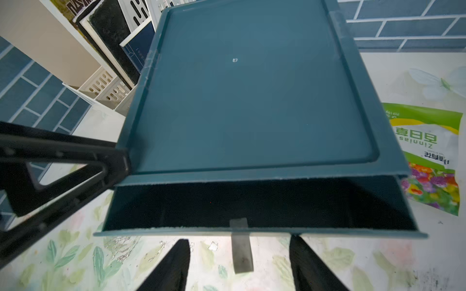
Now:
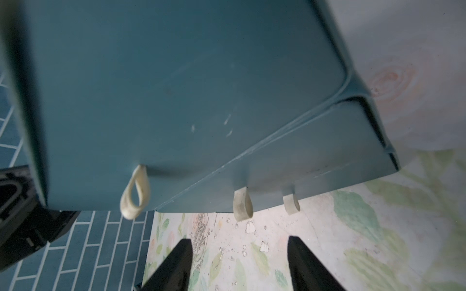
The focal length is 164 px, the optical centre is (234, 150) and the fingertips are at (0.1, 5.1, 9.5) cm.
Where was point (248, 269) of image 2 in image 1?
[192, 262]
